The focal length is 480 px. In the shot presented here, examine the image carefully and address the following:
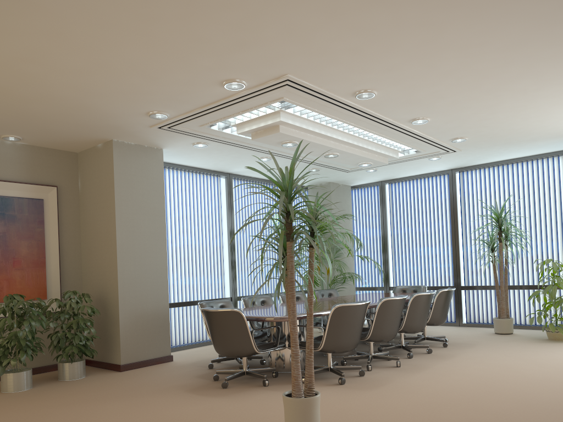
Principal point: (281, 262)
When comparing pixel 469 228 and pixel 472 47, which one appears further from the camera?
pixel 469 228

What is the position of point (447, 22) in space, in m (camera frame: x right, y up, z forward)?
(1.25, 1.81, 3.65)

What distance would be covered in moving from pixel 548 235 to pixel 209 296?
5.99 metres

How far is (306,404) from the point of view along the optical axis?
10.2 feet

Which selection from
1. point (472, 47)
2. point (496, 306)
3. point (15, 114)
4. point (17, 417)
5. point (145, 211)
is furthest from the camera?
point (496, 306)

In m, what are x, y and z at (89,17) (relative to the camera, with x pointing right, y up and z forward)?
(-1.34, 1.70, 3.37)

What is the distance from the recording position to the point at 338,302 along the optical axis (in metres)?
6.71

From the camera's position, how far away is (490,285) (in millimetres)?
9091

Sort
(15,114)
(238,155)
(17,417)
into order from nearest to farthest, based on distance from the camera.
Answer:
(17,417) < (15,114) < (238,155)

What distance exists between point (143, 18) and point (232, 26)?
2.07ft

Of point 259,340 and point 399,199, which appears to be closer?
point 259,340

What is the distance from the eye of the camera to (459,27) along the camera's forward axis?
3.74 metres

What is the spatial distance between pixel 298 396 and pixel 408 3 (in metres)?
2.78

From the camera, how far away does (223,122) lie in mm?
5895

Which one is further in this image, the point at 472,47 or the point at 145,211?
the point at 145,211

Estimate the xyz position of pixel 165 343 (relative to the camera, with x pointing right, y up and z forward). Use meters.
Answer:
(-1.64, -1.14, 6.84)

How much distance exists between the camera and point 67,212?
22.3 feet

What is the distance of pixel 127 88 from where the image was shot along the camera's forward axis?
4.66 meters

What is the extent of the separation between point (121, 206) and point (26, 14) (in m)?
3.28

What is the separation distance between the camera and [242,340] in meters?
5.08

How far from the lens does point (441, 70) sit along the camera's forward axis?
4544mm

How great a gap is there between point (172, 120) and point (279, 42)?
7.20 ft

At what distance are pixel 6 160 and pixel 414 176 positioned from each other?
7.24m
